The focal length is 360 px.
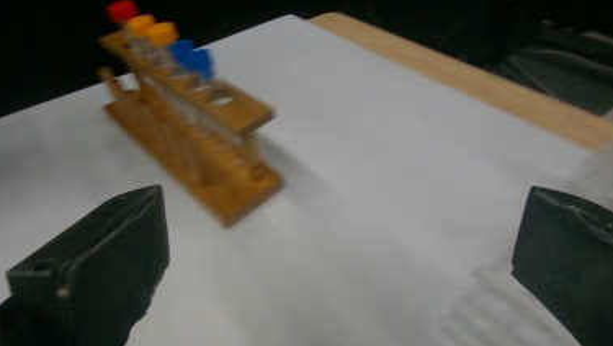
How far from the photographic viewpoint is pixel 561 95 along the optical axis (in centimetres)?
144.7

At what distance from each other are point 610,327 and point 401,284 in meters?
0.20

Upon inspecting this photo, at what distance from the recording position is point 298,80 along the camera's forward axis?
1.499ft

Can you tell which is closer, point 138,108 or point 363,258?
point 363,258

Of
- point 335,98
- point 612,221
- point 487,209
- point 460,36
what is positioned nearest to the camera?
point 612,221

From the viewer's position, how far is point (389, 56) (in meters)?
0.53

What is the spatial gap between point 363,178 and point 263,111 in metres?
0.12

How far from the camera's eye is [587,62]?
5.257ft

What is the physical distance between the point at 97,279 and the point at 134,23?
0.30 metres

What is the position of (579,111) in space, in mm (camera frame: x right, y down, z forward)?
(318, -71, 414)

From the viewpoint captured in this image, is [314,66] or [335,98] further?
[314,66]

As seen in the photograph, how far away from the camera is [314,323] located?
0.24 metres

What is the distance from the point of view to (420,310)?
239 mm

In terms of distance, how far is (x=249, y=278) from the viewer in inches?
10.34

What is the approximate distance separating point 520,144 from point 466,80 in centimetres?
15.3

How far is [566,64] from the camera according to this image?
1616mm

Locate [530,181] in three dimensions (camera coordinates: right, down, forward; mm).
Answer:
(199, 8, 316)

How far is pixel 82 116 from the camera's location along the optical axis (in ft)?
1.39

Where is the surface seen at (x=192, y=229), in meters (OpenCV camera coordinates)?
(-0.096, 0.047, 0.297)

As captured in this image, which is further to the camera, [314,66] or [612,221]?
[314,66]

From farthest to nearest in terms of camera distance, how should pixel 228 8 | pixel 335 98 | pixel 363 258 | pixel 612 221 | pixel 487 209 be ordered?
1. pixel 228 8
2. pixel 335 98
3. pixel 487 209
4. pixel 363 258
5. pixel 612 221

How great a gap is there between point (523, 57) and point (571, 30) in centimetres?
35.3

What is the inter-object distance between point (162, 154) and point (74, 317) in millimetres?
309
